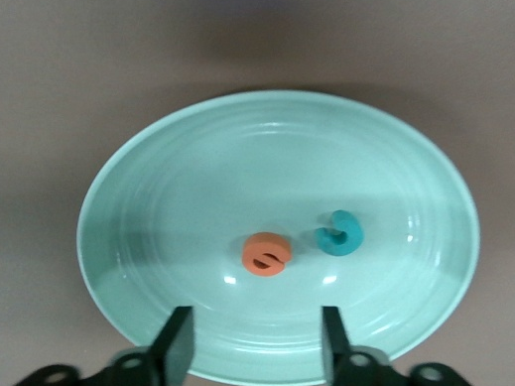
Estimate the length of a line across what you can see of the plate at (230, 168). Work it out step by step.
Actual size ≈ 18.9 cm
Edge pixels: (77, 238), (478, 238)
Size in the image = 478 - 77 = 401 px
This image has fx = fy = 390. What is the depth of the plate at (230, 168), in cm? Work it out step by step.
Depth = focal length × actual size / size in the image = 390 × 18.9 / 401 = 18.4 cm
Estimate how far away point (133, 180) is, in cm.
17.4
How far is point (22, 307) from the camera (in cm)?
23.9
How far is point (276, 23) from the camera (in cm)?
15.3
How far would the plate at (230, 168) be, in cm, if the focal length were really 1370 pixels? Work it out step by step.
Depth = focal length × actual size / size in the image = 1370 × 18.9 / 401 = 64.6 cm
